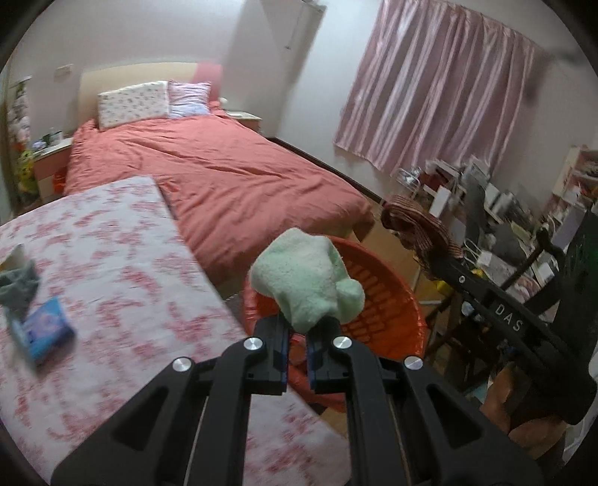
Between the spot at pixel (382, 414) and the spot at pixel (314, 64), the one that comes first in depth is the spot at pixel (382, 414).
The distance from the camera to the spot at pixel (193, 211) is 72.4 centimetres.
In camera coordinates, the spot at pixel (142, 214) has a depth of 30.0 centimetres.
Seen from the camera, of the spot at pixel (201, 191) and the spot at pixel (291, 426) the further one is the spot at pixel (201, 191).
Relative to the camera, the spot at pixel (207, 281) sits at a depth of 25.3 centimetres.
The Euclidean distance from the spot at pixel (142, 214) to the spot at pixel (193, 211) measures 44.3 centimetres.
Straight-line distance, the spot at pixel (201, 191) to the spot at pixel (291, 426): 86.7 centimetres.
